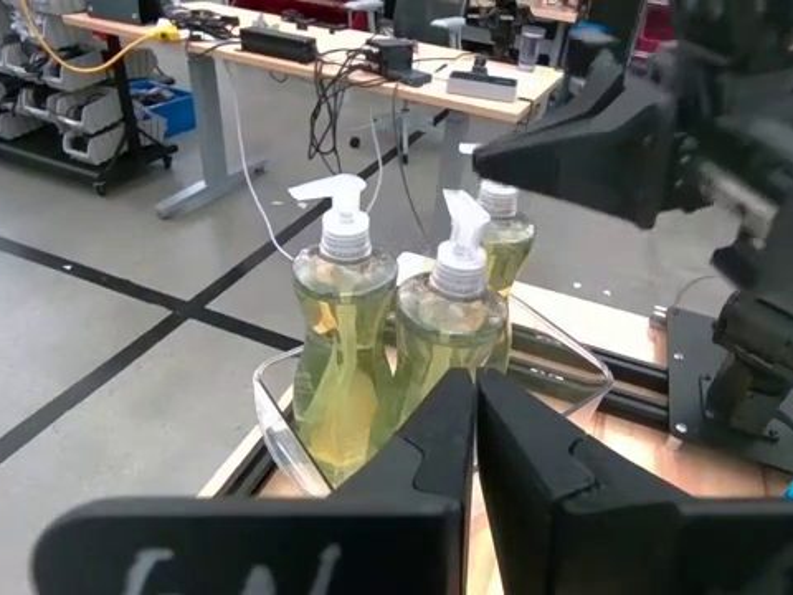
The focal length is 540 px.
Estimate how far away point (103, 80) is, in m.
2.350
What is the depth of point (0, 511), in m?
1.230
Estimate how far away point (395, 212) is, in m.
2.650
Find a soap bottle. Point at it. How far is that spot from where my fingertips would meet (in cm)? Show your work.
Where the fingertips would meet: pixel (477, 396), depth: about 11.0 cm
Soap bottle: pixel (450, 313), depth: about 28.7 cm
Forward = object depth - fingertip depth = 28.7 - 11.0 = 17.7 cm
Right of the fingertips: about 0.2 cm
Down from the fingertips: about -1.3 cm
Total distance = sqrt(forward^2 + right^2 + down^2) = sqrt(17.7^2 + 0.2^2 + (-1.3)^2) = 17.7 cm
